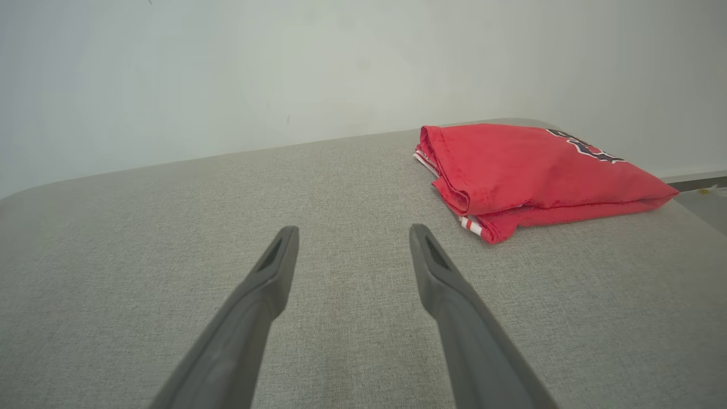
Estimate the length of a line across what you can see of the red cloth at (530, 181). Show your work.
Physical span ~ 21.2 cm
Edges: (434, 185), (655, 176)
Span in pixels = sqrt((655 - 434)**2 + (185 - 176)**2) = 221 px
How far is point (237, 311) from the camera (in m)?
0.071
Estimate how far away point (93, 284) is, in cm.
24.1
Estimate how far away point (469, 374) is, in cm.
6.1
